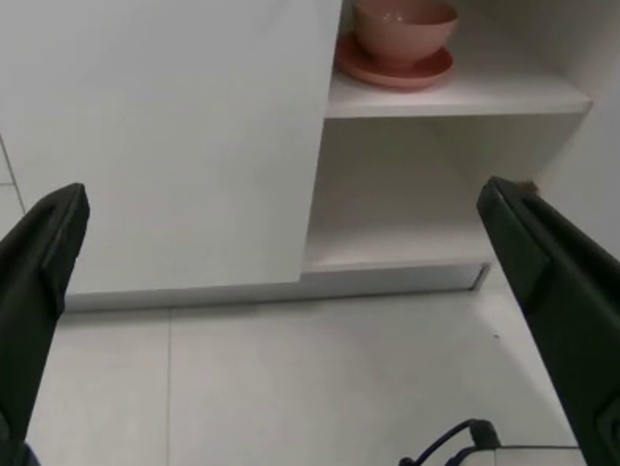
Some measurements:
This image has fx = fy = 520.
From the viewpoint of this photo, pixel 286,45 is 56.5 centimeters away.
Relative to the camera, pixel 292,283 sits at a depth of 88.6 centimeters.
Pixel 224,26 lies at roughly 53.6 centimeters from the camera.
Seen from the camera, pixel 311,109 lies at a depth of 62.3 centimeters.
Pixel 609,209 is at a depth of 72.0 centimeters.
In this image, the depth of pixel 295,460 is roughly 71.7 centimeters.
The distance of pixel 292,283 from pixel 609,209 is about 46.8 centimeters.
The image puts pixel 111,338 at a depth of 80.7 centimeters.
